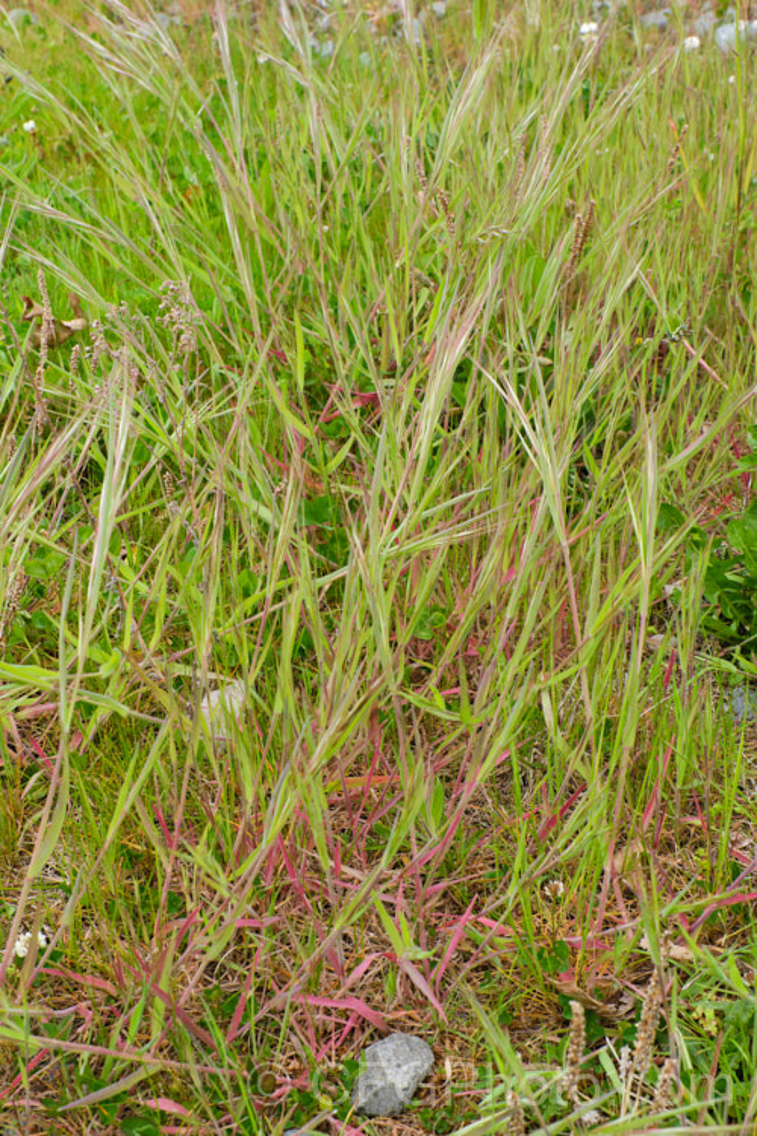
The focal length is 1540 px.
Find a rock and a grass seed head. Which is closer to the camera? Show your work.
Rock: at (391, 1074), depth: about 88.7 cm
Grass seed head: at (647, 1026), depth: about 78.0 cm
Compare the depths: 78.0 < 88.7
Closer to the camera: grass seed head
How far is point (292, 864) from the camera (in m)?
0.952
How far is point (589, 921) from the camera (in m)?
0.948
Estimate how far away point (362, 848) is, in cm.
98.7
